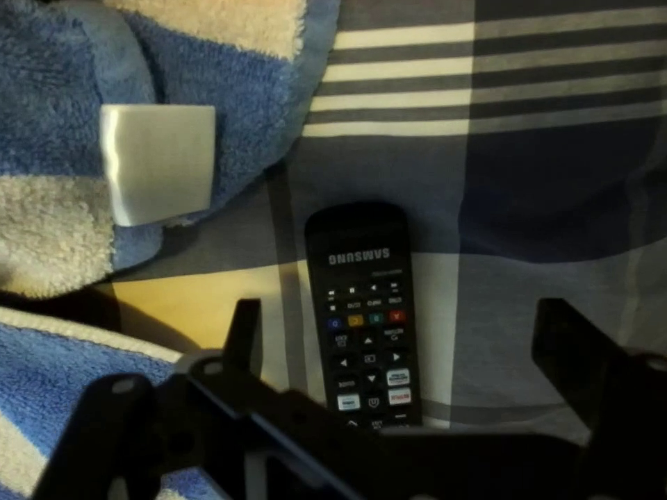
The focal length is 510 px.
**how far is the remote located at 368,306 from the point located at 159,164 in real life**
around 10.5 cm

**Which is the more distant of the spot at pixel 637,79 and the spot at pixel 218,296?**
the spot at pixel 218,296

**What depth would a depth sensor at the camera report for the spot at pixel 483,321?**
around 22.7 cm

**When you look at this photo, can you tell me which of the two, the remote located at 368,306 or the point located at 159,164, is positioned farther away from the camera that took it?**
the remote

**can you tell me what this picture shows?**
a black samsung remote lies on plaid fabric near a blue and cream towel with a silvery-white square object on it, with black gripper fingers at the bottom of the view.

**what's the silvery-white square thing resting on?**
a blue and cream striped towel

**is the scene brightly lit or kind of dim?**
kind of dim

